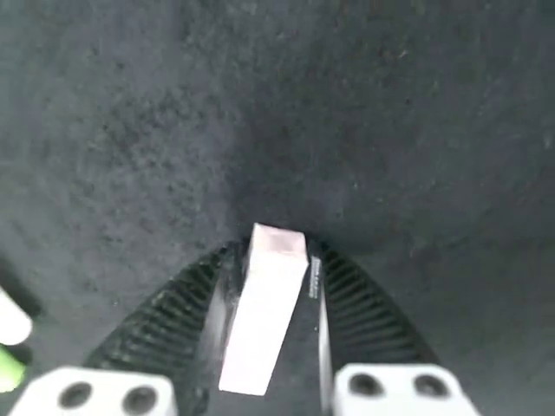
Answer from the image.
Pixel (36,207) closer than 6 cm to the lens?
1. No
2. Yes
1
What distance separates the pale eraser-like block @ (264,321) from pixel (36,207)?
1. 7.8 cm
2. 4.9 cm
1
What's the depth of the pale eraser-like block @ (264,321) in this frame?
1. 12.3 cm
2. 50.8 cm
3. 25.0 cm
1
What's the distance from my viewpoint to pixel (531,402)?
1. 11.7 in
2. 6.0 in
2
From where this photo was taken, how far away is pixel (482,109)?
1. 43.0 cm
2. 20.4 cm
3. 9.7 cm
3
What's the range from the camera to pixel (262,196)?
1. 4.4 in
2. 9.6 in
1
